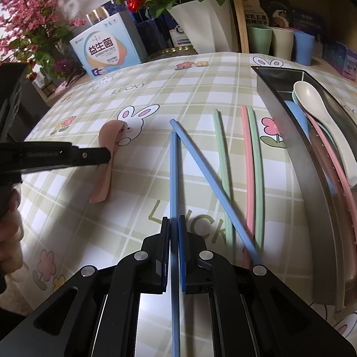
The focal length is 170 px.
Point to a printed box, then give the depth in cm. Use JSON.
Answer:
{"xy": [105, 52], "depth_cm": 46.7}

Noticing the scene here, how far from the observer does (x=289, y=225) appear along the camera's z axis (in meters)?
0.111

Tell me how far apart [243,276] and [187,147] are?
0.439 ft

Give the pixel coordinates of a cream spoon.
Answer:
(324,117)

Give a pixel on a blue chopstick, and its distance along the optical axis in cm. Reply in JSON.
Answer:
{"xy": [173, 170], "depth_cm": 15.8}

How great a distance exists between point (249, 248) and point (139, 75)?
0.423m

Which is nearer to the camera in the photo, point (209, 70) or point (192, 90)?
point (192, 90)

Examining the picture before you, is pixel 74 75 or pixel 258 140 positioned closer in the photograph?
pixel 258 140

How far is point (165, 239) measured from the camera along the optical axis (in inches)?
3.66

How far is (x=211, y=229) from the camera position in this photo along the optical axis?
12.6 cm

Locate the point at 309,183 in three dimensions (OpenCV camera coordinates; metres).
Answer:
(0.100, 0.003, 0.102)

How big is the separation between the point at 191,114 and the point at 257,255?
18.1cm

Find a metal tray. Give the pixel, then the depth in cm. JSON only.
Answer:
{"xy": [313, 175], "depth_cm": 9.2}

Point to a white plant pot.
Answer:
(200, 22)

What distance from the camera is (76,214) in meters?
0.166

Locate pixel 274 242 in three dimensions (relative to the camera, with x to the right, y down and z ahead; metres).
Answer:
(0.073, 0.048, 0.107)

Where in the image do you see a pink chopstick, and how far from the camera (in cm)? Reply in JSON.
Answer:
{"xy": [247, 164], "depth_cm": 14.8}

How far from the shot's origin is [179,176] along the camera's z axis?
161mm

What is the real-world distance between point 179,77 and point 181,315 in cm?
35.6

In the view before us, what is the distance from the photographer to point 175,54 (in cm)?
49.7

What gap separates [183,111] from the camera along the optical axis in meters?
0.220

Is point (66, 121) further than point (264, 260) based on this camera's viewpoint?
Yes

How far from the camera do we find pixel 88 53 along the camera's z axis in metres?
0.471
